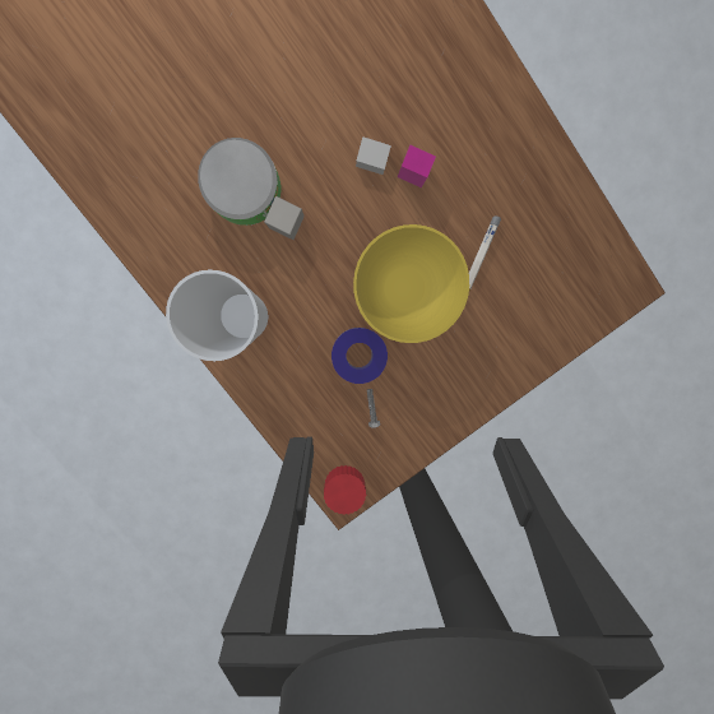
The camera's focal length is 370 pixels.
The distance between the lens and the cap at pixel (344, 490) is 45.0cm.
As the crow flies, the bowl at pixel (411, 283) to the bolt at pixel (372, 411) is 16.3cm.
The actual distance between the cap at pixel (344, 490) and the cube at pixel (284, 218) is close to 32.4cm.
Looking through the camera, point (244, 487) is about 131.3cm away.
